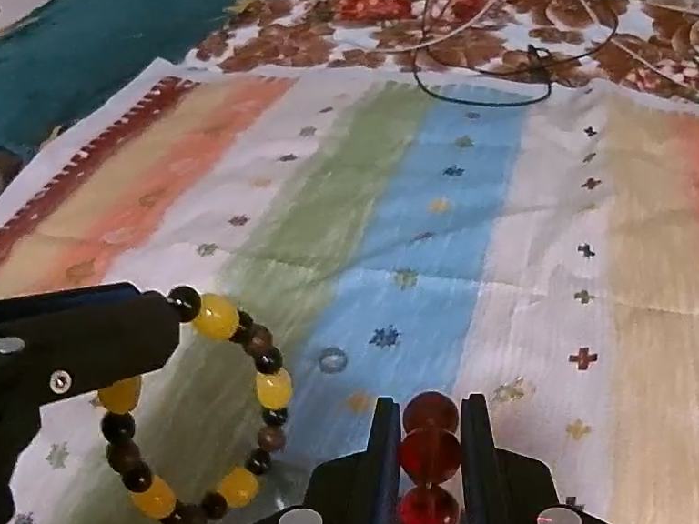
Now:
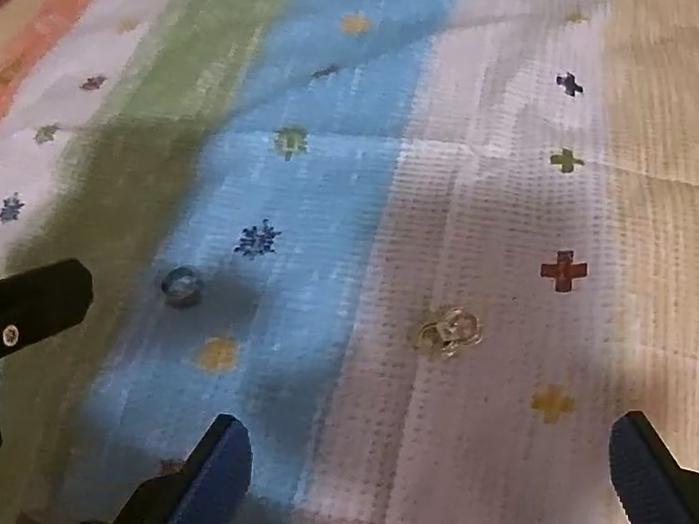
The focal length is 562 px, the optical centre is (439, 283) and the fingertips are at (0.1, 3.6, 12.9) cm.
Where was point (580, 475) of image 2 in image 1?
[596, 470]
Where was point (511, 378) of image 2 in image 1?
[552, 416]
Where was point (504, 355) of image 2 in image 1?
[547, 403]
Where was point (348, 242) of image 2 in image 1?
[447, 341]
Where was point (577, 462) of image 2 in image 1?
[594, 462]
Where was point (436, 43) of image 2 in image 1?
[497, 223]
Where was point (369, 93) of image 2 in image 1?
[455, 252]
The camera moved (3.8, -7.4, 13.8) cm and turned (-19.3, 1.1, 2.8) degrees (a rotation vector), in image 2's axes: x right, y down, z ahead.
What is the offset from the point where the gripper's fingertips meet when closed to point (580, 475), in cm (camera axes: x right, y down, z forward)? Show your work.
Same point in image 1: (596, 470)
Lens distortion: large, but it has little effect on this depth
Without the rotation = (596, 470) rotated by (19.3, -1.1, -2.8) degrees = (581, 267)
Parallax in y = 267 − 475 = -208 px
Pixels from centre = 267 − 283 = -16 px
Depth = (focal length × move down − pixels from centre × move ahead) ÷ parallax = (562 × (-7.4) − (-16) × 13.8) ÷ (-208) = (-4158.8 − (-220.8)) ÷ (-208) = -3938 ÷ (-208) = 18.9 cm
Right of the camera ≈ 5.1 cm
Down from the camera ≈ 6.9 cm
Offset = (right, down, depth) − fingertips = (5.1, 6.9, 18.9) − (0.1, 3.6, 12.9) = (5.0, 3.3, 6.0) cm
Would closing now pinch that exact spot? no
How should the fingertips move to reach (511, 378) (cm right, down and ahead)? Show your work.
Same point in image 1: (552, 416)
Lens distortion: small
Without the rotation = (552, 416) rotated by (19.3, -1.1, -2.8) degrees = (540, 219)
Parallax in y = 219 − 378 = -159 px
Pixels from centre = 219 − 283 = -64 px
Depth = (focal length × move down − pixels from centre × move ahead) ÷ parallax = (562 × (-7.4) − (-64) × 13.8) ÷ (-159) = (-4158.8 − (-883.2)) ÷ (-159) = -3275.6 ÷ (-159) = 20.6 cm
Right of the camera = (x − centre x) × depth ÷ focal length = (511 − 439) × 20.6 ÷ 562 = 2.6 cm
Down from the camera = (y − centre y) × depth ÷ focal length = (378 − 283) × 20.6 ÷ 562 = 3.5 cm
Offset = (right, down, depth) − fingertips = (2.6, 3.5, 20.6) − (0.1, 3.6, 12.9) = (2.5, -0.1, 7.7) cm
Would closing now pinch that exact spot? no
